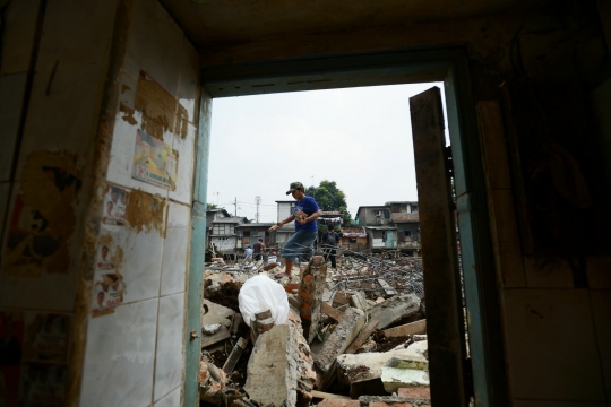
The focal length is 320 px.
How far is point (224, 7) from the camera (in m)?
1.33
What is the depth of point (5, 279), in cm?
97.5
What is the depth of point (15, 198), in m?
1.00
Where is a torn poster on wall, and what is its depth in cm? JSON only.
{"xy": [106, 283], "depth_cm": 100.8}
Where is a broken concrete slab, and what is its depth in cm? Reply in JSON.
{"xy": [369, 364], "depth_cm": 248.1}
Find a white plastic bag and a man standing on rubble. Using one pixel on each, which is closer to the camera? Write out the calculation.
White plastic bag: at (263, 300), depth ≈ 278.5 cm
Man standing on rubble: at (301, 226), depth ≈ 429.0 cm
Compare the depths: 278.5 < 429.0
Closer to the camera: white plastic bag
